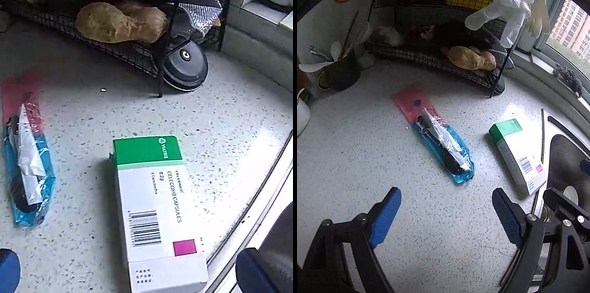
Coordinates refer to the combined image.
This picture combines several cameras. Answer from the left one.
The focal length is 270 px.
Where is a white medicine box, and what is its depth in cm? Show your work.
Pixel: (158, 217)
Endpoints: (119, 222), (192, 210)
Apparent size = √((192 - 119)² + (222 - 210)²) = 74 px
Physical size ≈ 5.4 cm
Depth = focal length · physical size / apparent size = 270 · 5.4 / 74 = 19.7 cm
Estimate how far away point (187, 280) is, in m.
0.172
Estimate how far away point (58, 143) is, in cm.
25.9
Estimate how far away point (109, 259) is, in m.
0.200
